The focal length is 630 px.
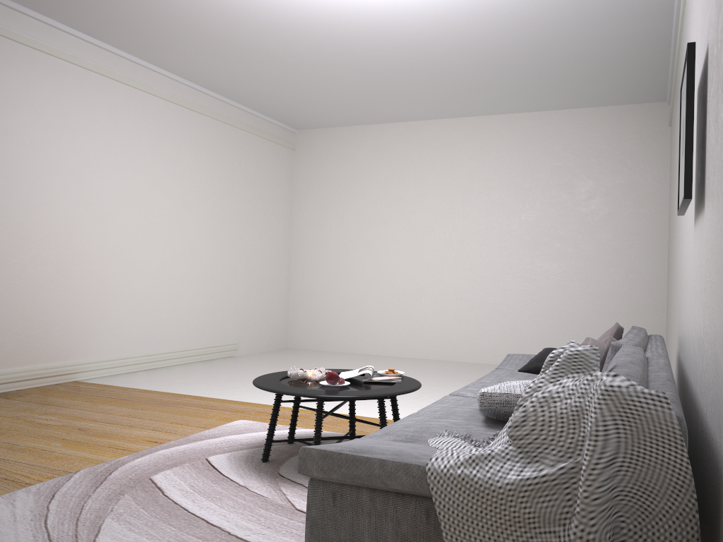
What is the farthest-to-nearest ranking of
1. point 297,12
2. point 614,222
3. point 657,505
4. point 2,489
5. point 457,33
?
point 614,222, point 457,33, point 297,12, point 2,489, point 657,505

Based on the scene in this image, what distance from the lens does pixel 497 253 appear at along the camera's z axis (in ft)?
26.3

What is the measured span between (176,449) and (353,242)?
216 inches

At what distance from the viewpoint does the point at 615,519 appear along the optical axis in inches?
61.2

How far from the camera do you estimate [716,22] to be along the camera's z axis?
195cm

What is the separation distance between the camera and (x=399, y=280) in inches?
336

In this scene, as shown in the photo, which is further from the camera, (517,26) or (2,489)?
(517,26)

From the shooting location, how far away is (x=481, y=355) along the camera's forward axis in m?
8.06

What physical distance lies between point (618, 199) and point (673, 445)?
21.0 ft

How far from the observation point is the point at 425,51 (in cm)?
593

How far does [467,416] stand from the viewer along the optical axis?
261 centimetres

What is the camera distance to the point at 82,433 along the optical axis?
3.91 metres

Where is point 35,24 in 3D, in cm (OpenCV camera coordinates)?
(-300, -212, 535)

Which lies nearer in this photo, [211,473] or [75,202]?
[211,473]

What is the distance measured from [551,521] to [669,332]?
16.0 ft

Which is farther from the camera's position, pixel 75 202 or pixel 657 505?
pixel 75 202

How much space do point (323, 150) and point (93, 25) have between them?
12.8 feet

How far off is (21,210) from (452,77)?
4.32 m

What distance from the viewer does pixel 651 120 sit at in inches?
289

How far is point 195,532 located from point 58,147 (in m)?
4.39

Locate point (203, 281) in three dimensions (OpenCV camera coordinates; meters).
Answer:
(-2.17, 0.11, 7.44)

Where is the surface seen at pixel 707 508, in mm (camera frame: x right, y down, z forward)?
(962, 709, 1872)

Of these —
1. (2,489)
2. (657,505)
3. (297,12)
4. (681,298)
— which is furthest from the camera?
(297,12)
